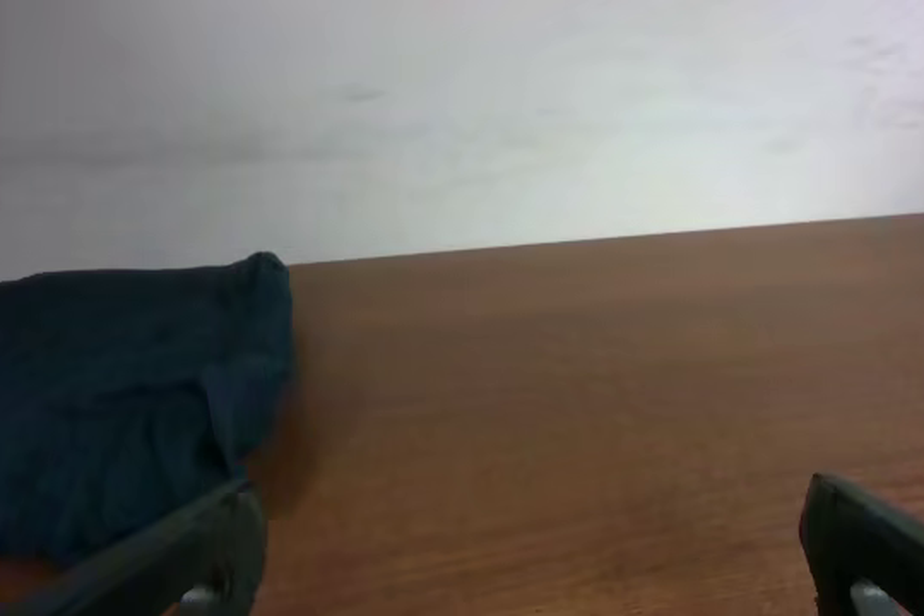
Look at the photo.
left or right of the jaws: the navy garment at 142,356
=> left
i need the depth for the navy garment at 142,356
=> 33.2 cm
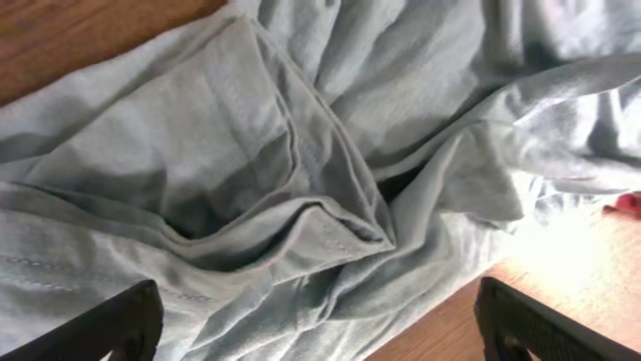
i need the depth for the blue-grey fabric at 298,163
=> 13.9 cm
